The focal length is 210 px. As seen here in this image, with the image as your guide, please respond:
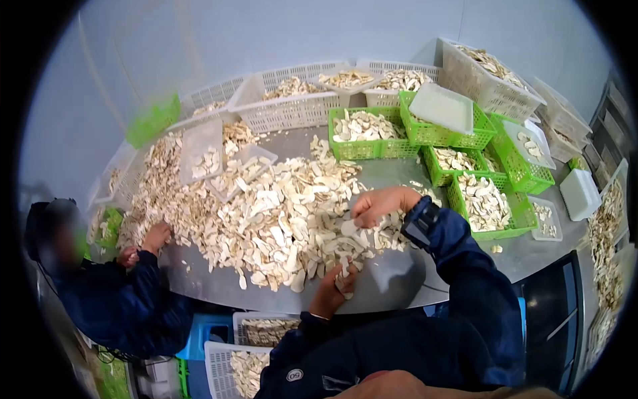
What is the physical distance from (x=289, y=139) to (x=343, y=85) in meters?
0.329

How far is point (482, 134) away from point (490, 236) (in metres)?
0.348

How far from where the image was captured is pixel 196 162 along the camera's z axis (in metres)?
0.731

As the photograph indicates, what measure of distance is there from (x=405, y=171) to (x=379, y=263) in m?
0.351

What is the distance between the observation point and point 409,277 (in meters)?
0.495

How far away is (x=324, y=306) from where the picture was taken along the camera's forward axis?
45.1 cm

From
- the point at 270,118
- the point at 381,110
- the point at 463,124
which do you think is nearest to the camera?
the point at 463,124

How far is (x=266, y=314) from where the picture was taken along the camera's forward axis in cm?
94.7

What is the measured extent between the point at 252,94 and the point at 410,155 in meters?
0.831

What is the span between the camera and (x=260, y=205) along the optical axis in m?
0.528

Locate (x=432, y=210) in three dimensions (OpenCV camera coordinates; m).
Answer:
(0.236, 0.024, 0.381)

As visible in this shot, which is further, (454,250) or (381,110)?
(381,110)

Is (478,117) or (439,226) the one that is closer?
(439,226)

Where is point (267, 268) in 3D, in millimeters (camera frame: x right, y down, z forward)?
(-144, 192, 535)

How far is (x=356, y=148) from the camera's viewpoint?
0.700 meters

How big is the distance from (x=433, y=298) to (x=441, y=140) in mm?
499

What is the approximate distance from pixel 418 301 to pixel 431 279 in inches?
2.82

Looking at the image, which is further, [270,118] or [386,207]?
[270,118]

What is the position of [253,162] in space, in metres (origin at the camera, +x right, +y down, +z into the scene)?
(-0.258, -0.143, 0.763)

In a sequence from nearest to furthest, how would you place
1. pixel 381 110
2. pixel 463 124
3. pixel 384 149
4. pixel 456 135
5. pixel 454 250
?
pixel 454 250 → pixel 463 124 → pixel 456 135 → pixel 384 149 → pixel 381 110

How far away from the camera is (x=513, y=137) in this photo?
0.435 metres

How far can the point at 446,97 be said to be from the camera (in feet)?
1.909

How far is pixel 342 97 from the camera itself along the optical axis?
2.430 feet
